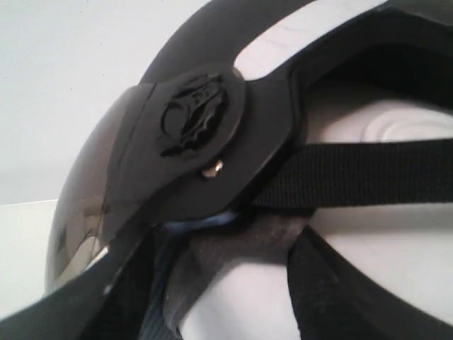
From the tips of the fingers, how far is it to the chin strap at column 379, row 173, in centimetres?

5.6

